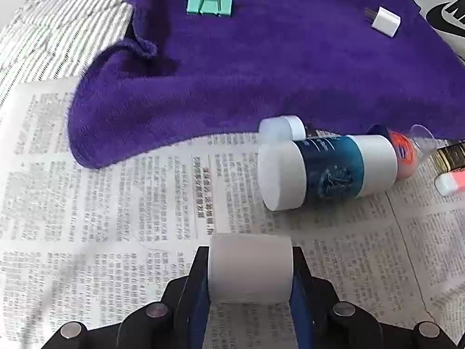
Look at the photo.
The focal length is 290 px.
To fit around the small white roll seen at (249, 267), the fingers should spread 3.0cm.
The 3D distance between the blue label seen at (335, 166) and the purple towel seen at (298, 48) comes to 14.2cm.
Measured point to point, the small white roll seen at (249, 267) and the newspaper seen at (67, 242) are 10.2cm apart.
